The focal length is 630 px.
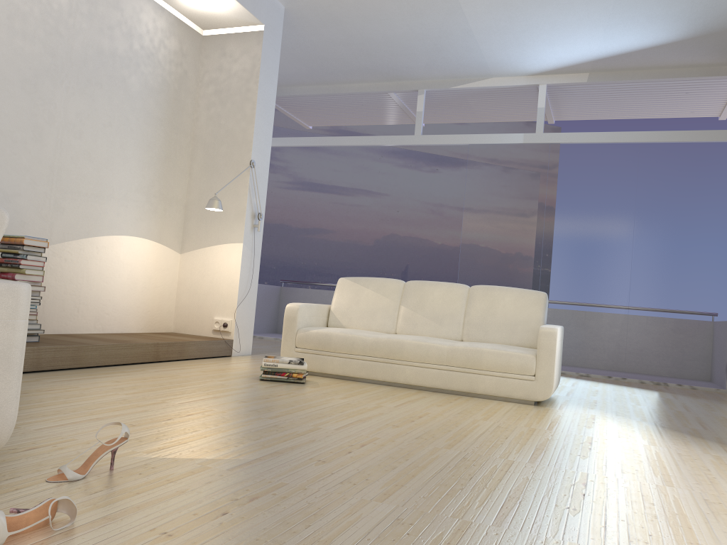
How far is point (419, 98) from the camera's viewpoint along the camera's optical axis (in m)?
8.24

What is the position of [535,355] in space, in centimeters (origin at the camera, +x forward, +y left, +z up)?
(446, -122, -59)

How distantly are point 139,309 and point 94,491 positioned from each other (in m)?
4.18

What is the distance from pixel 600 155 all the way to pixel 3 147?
612cm

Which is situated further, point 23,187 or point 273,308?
point 273,308

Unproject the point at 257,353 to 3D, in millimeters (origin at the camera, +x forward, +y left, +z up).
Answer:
(6523, 1100, -842)

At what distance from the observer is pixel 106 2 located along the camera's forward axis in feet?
17.0

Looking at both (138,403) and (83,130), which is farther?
(83,130)

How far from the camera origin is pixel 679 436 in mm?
3654

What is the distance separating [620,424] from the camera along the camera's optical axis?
3.91m

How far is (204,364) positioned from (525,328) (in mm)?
2613

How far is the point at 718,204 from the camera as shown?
6.92 m

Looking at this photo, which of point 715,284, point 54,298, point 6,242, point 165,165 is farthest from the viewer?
point 715,284

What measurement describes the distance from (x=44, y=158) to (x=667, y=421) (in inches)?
190

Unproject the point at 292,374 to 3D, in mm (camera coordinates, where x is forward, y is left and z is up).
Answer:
(4484, 503, -726)

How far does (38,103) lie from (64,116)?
0.25 m

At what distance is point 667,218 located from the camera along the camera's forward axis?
709 cm

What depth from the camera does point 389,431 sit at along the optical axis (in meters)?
3.07

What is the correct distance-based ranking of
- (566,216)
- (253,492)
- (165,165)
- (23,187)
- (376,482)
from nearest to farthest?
1. (253,492)
2. (376,482)
3. (23,187)
4. (165,165)
5. (566,216)

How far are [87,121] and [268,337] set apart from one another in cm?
434

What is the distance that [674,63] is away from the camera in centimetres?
702

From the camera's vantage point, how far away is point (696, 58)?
270 inches

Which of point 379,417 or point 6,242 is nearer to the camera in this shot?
point 379,417
